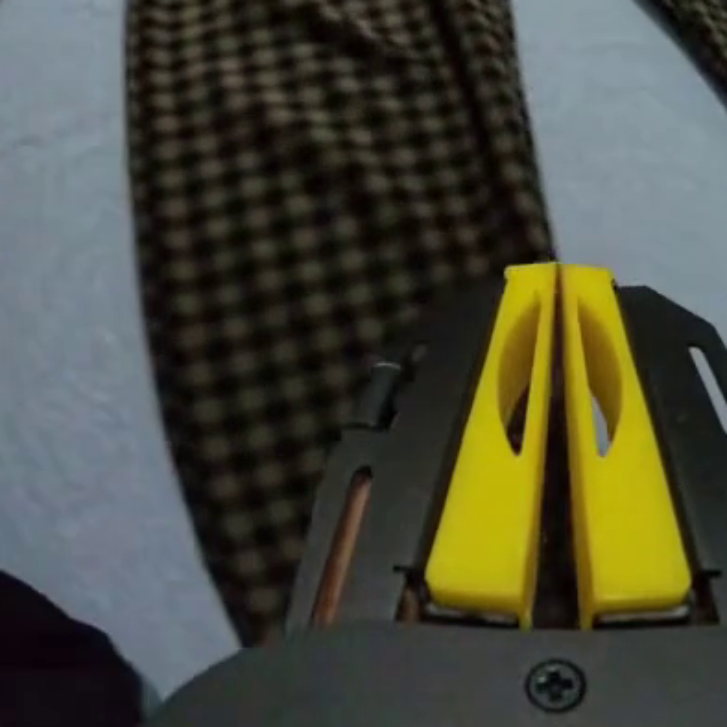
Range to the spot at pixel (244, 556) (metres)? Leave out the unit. 0.201
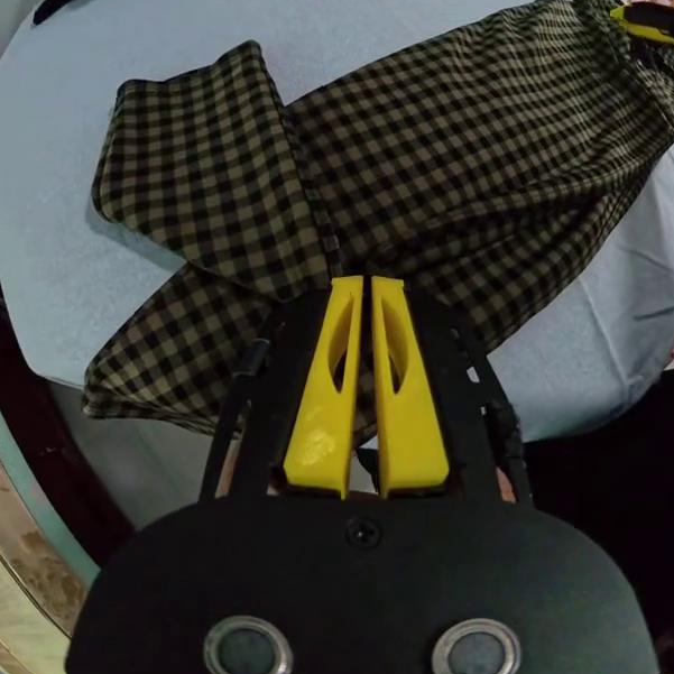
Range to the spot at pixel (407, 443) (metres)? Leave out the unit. 0.071
